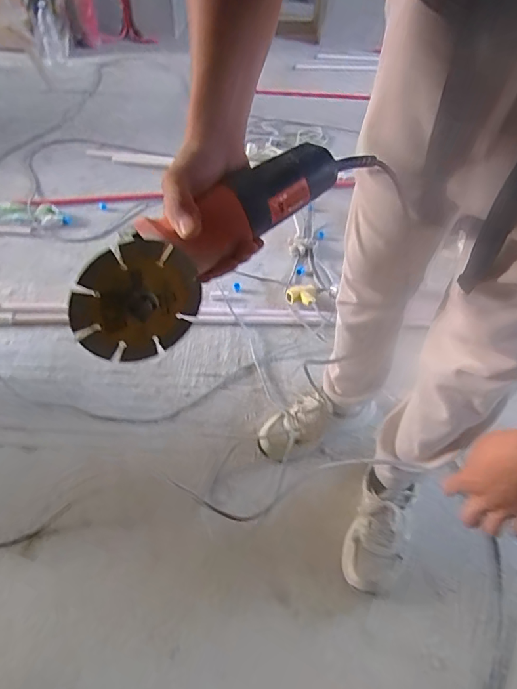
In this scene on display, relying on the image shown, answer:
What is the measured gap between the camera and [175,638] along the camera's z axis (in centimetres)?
75.5

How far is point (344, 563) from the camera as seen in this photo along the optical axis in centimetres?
82.1

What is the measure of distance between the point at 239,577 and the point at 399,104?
2.601 feet

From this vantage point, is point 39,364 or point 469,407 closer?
point 469,407

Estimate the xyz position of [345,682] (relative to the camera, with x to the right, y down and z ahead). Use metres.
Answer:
(0.145, 0.563, 0.729)

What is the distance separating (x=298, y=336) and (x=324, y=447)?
358 millimetres

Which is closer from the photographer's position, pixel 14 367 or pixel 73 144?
pixel 14 367

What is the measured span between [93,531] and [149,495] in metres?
0.123

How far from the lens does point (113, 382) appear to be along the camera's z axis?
1121 millimetres

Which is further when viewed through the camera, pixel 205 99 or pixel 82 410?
pixel 82 410

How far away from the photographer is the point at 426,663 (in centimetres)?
74.2

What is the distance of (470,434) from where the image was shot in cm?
74.1

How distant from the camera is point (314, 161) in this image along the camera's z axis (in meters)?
0.416

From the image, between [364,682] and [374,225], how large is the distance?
29.02 inches

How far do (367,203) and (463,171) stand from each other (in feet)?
0.436

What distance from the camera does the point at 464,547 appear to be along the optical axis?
2.843 ft

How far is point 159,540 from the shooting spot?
85.4 centimetres

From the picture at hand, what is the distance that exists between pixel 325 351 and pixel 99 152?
1516mm

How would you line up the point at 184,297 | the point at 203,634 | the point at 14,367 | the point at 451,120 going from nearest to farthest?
the point at 184,297 < the point at 451,120 < the point at 203,634 < the point at 14,367

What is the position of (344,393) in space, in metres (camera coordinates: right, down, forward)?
(0.177, 0.100, 0.897)

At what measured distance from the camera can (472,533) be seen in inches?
34.56

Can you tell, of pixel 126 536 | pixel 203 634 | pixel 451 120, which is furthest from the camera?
pixel 126 536

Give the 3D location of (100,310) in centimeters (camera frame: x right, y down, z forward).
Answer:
(-12.5, -2.7, 34.5)
